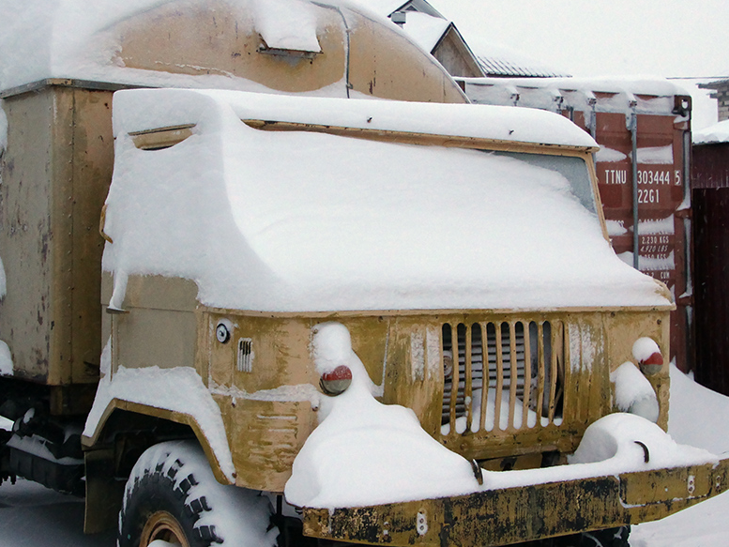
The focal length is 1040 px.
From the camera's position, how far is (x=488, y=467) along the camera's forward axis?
15.2 ft

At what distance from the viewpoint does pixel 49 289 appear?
5.54 m

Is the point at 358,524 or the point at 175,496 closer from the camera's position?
the point at 358,524

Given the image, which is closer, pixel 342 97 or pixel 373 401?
pixel 373 401

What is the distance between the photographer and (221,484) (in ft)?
14.3

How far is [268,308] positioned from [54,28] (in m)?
2.55

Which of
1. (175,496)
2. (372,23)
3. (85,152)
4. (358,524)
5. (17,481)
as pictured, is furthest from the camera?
(17,481)

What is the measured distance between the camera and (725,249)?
1139cm

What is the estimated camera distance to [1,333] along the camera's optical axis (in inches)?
240

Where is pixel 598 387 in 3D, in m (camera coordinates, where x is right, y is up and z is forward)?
(1.07, -0.52, 4.85)

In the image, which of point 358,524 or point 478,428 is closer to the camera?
point 358,524

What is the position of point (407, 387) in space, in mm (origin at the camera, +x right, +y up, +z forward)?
(176, -470, 4278)

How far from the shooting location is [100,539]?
6.83 m

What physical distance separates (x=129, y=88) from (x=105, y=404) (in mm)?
1826

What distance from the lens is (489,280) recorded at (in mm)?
4545

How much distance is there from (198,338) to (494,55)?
1298 inches

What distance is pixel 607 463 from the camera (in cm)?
447

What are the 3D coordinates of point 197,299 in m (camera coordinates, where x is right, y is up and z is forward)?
(-0.72, -0.11, 4.43)

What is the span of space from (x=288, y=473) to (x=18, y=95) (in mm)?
3116

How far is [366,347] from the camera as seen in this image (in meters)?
4.19

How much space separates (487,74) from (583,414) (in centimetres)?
3060

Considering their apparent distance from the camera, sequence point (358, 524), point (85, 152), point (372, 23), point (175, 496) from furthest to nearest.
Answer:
point (372, 23)
point (85, 152)
point (175, 496)
point (358, 524)

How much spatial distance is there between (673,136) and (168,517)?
7.66 metres
